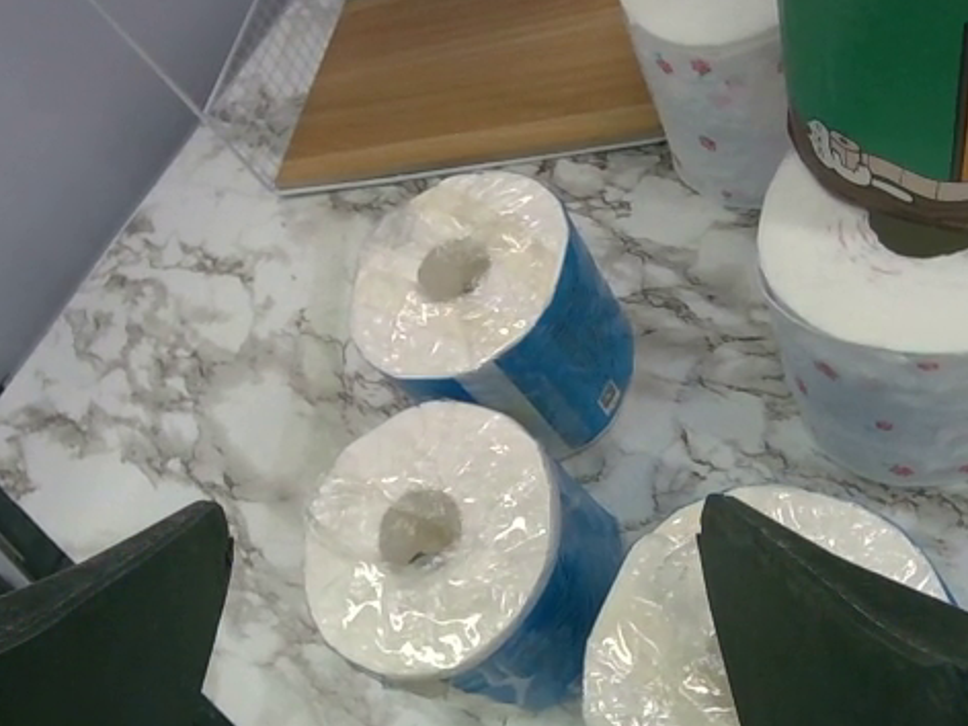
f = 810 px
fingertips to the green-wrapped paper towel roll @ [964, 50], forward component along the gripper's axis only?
approximately 0.109 m

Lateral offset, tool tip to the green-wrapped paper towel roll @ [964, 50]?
0.121 m to the right

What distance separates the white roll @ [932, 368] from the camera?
approximately 0.248 m

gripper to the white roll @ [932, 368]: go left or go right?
right

